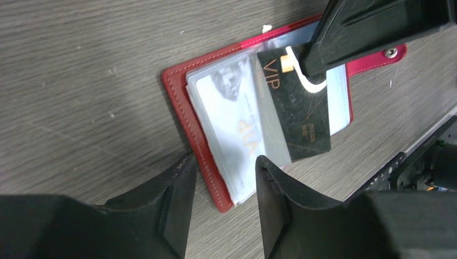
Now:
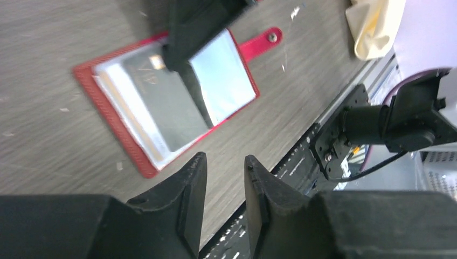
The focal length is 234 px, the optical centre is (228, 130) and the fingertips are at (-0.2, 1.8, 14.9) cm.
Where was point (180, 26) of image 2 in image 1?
[336, 26]
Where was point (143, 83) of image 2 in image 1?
[263, 85]
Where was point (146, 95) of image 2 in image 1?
[262, 100]
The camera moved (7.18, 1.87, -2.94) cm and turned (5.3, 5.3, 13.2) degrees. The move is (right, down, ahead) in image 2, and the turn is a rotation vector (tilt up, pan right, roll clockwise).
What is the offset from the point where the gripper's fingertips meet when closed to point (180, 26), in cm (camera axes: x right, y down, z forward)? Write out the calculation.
Match in image 1: (336, 26)
Lens distortion: small
With the camera's turn undone = (336, 26) rotated by (-5.3, -5.3, -13.2) degrees = (285, 36)
Disparity in x = 285 - 180 = 105 px
Pixels from centre = 285 - 228 = 57 px
Depth = (focal length * move right - pixels from centre * move ahead) / disparity = (234 * 7.18 - 57 * (-2.94)) / 105 = (1680.12 - (-167.58)) / 105 = 1847.7 / 105 = 17.6 cm
Right of the camera = (x - centre x) * depth / focal length = (180 - 228) * 17.6 / 234 = -3.6 cm
Down from the camera = (y - centre y) * depth / focal length = (26 - 130) * 17.6 / 234 = -7.8 cm
Offset = (right, down, depth) - fingertips = (-3.6, -7.8, 17.6) - (-0.2, 1.8, 14.9) = (-3.4, -9.6, 2.7) cm
Between the fingers? no
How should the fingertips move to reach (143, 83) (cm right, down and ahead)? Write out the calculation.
Match in image 1: (263, 85)
Lens distortion: small
With the camera's turn undone = (263, 85) rotated by (-5.3, -5.3, -13.2) degrees = (232, 103)
Disparity in x = 232 - 143 = 89 px
Pixels from centre = 232 - 228 = 4 px
Depth = (focal length * move right - pixels from centre * move ahead) / disparity = (234 * 7.18 - 4 * (-2.94)) / 89 = (1680.12 - (-11.76)) / 89 = 1691.88 / 89 = 19.0 cm
Right of the camera = (x - centre x) * depth / focal length = (143 - 228) * 19.0 / 234 = -6.9 cm
Down from the camera = (y - centre y) * depth / focal length = (83 - 130) * 19.0 / 234 = -3.8 cm
Offset = (right, down, depth) - fingertips = (-6.9, -3.8, 19.0) - (-0.2, 1.8, 14.9) = (-6.7, -5.6, 4.1) cm
Between the fingers? no
